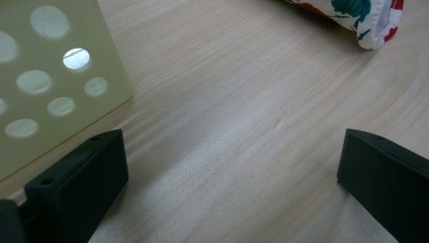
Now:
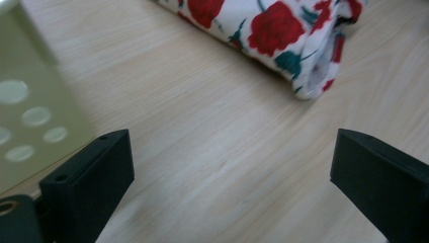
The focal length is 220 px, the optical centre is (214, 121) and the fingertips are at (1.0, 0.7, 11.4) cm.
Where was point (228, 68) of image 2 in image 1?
[272, 19]
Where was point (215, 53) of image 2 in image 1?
[255, 4]
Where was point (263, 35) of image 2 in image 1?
out of view
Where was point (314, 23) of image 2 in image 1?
out of view
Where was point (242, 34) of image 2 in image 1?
out of view
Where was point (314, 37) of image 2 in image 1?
out of view
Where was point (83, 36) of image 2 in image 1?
out of view
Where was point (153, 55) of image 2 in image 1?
[187, 9]
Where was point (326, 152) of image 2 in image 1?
[396, 107]
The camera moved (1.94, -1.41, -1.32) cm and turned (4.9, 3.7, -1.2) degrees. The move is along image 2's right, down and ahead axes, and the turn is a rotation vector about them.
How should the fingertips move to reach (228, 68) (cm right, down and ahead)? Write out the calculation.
In image 1: (272, 19)
Lens distortion: small
With the camera's turn undone = (272, 19) rotated by (-4.9, -3.7, 1.2) degrees = (257, 43)
Shift in x = 257 - 228 = 29 px
Pixels from centre = 257 - 214 = 43 px
Depth = (focal length * move right - pixels from centre * move ahead) / shift = (220 * 1.94 - 43 * (-1.32)) / 29 = (426.8 - (-56.76)) / 29 = 483.56 / 29 = 16.7 cm
Right of the camera = (x - centre x) * depth / focal length = (228 - 214) * 16.7 / 220 = 1.1 cm
Down from the camera = (y - centre y) * depth / focal length = (68 - 121) * 16.7 / 220 = -4.0 cm
From the fingertips = (right, down, depth) - fingertips = (1.1, -4.0, 16.7) - (1.0, 0.7, 11.4) = (0.1, -4.7, 5.3) cm
Is that point where the fingertips would close? no
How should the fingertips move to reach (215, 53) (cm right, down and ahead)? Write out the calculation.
In image 1: (255, 4)
Lens distortion: small
With the camera's turn undone = (255, 4) rotated by (-4.9, -3.7, 1.2) degrees = (241, 29)
Shift in x = 241 - 215 = 26 px
Pixels from centre = 241 - 214 = 27 px
Depth = (focal length * move right - pixels from centre * move ahead) / shift = (220 * 1.94 - 27 * (-1.32)) / 26 = (426.8 - (-35.64)) / 26 = 462.44 / 26 = 17.8 cm
Right of the camera = (x - centre x) * depth / focal length = (215 - 214) * 17.8 / 220 = 0.1 cm
Down from the camera = (y - centre y) * depth / focal length = (53 - 121) * 17.8 / 220 = -5.5 cm
From the fingertips = (right, down, depth) - fingertips = (0.1, -5.5, 17.8) - (1.0, 0.7, 11.4) = (-0.9, -6.2, 6.4) cm
Is that point where the fingertips would close? no
